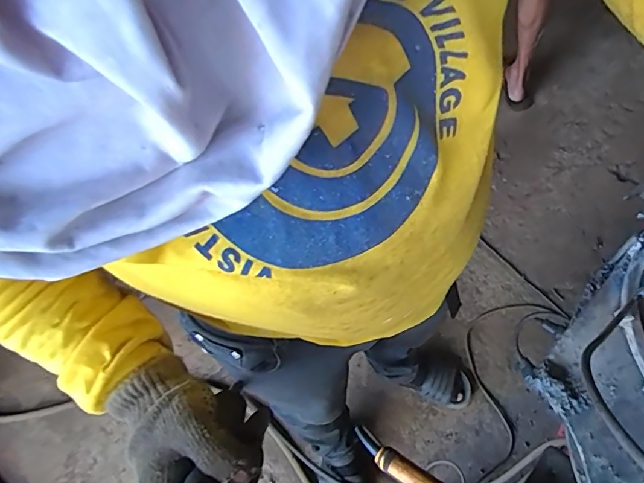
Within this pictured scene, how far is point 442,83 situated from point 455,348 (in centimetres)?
106.0

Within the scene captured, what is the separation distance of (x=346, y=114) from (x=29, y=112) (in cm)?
13.0

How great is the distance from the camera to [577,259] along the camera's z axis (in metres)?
1.298

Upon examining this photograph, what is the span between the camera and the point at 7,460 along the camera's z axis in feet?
3.968

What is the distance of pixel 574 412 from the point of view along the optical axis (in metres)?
0.304

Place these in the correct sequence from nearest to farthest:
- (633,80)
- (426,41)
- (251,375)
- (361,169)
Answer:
(426,41), (361,169), (251,375), (633,80)

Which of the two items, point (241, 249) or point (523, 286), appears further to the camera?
point (523, 286)

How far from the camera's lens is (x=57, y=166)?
205 mm

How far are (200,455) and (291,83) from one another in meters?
0.250

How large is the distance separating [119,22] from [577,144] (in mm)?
1704

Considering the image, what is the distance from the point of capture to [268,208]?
26.3cm

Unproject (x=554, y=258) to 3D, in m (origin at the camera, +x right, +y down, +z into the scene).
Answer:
(0.691, 0.050, 1.318)

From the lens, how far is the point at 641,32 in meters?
0.279

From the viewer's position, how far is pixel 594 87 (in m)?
1.686

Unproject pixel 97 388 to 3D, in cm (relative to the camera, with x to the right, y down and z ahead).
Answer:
(-15.9, 10.8, 35.4)

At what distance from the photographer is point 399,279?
0.299 meters

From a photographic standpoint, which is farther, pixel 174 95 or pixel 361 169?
pixel 361 169

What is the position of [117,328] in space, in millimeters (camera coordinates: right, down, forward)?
(-149, 67, 370)

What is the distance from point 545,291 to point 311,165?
3.943 ft

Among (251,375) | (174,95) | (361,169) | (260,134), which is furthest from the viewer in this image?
(251,375)

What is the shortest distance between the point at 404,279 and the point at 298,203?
89 mm

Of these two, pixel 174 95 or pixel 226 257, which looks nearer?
pixel 174 95

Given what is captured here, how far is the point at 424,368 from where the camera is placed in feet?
3.683
